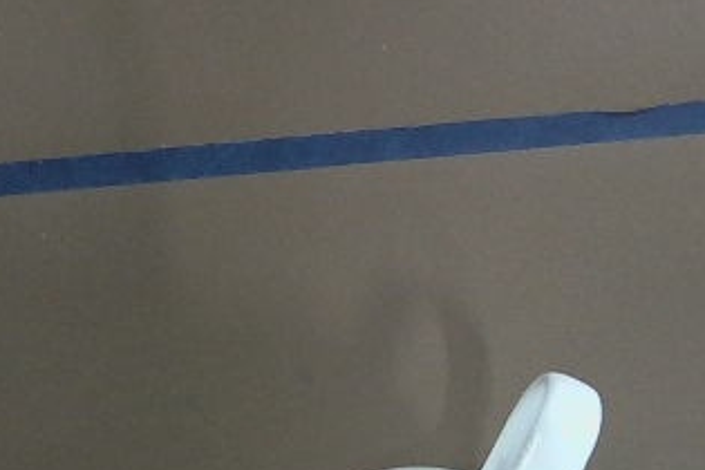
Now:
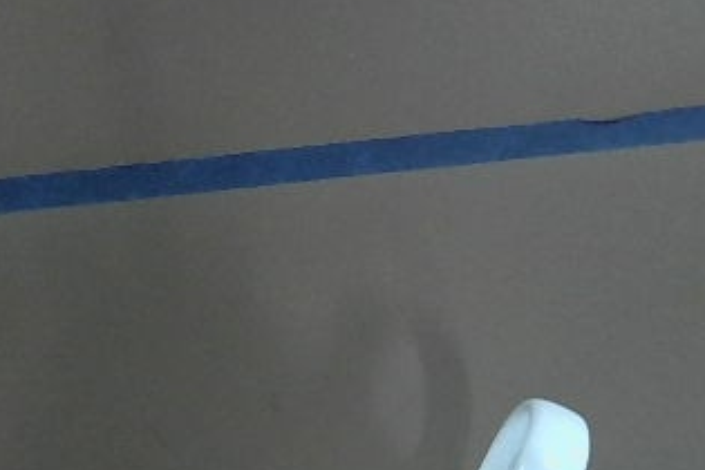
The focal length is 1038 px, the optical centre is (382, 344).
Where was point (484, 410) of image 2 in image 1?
[502, 385]
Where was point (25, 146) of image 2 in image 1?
[76, 128]
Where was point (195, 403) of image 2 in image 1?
[230, 373]
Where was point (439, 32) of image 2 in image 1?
[467, 26]
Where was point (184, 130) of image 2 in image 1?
[225, 116]
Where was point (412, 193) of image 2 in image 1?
[438, 178]
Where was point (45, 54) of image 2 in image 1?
[96, 42]
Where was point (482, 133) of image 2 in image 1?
[505, 122]
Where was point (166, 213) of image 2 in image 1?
[206, 193]
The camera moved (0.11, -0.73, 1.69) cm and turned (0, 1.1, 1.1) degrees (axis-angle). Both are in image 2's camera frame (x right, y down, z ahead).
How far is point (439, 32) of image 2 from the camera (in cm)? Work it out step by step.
In image 1: (467, 26)
Lens distortion: small
Corrected for the turn = (467, 26) rotated by (0, -1.1, -1.1) degrees = (441, 25)
Disparity in y = 25 - 32 = -7 px, too small to triangulate
Depth ≈ 29.0 cm
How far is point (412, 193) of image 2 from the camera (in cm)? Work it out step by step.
In image 1: (438, 178)
Lens distortion: small
Corrected for the turn = (438, 178) rotated by (0, -1.1, -1.1) degrees = (415, 177)
Disparity in y = 177 - 193 = -16 px
Pixels from centre = 177 - 344 = -167 px
Depth = (focal length * move down - pixels from centre * move ahead) / disparity = (1038 * (-0.73) - (-167) * 1.69) / (-16) = (-757.74 - (-282.23)) / (-16) = -475.51 / (-16) = 29.7 cm
